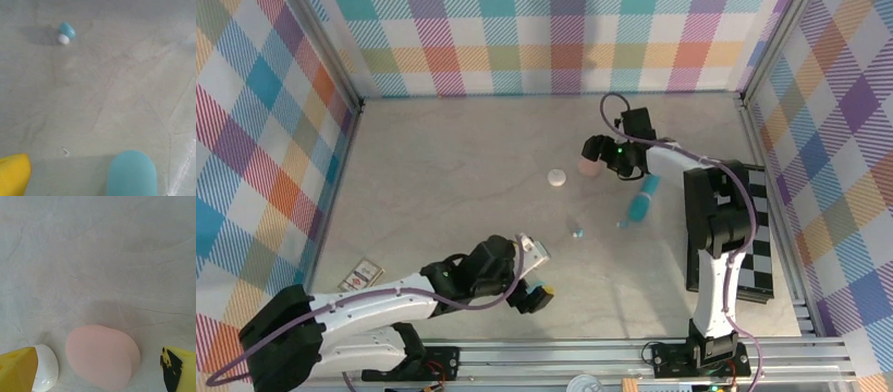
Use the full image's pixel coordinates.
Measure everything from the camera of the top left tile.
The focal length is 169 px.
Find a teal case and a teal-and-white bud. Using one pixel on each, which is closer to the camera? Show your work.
Teal case: at (132, 180), depth ≈ 14.7 cm
Teal-and-white bud: at (65, 33), depth ≈ 20.1 cm
Depths: 14.7 < 20.1
Answer: teal case
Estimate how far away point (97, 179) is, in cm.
15.6
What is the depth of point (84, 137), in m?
0.169
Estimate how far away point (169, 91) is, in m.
0.191
